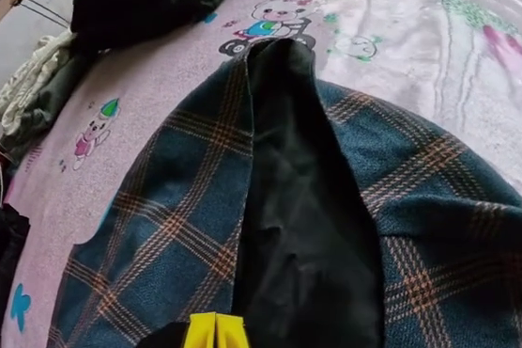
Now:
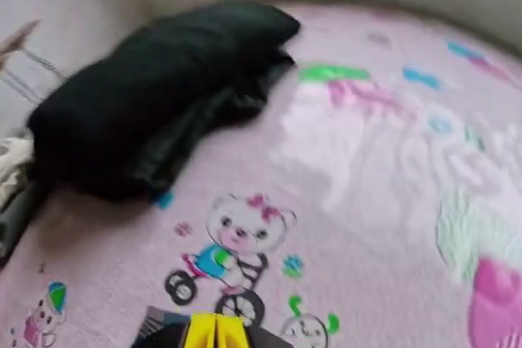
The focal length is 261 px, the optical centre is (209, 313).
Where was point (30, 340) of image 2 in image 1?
[82, 153]
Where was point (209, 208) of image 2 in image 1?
[252, 9]
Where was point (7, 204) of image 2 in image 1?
[51, 78]
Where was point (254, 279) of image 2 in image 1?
[299, 29]
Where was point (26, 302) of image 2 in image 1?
[76, 133]
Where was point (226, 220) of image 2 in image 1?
[268, 10]
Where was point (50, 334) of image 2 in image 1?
[103, 133]
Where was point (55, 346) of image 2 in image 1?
[110, 137]
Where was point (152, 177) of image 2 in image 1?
out of view
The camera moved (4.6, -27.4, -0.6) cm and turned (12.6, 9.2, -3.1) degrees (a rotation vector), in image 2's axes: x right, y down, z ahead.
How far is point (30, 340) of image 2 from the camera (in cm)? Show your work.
Match in image 1: (82, 153)
Lens distortion: too large to triangulate
Depth: about 42.6 cm
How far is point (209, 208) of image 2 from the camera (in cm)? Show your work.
Match in image 1: (252, 9)
Lens distortion: too large to triangulate
Depth: about 36.7 cm
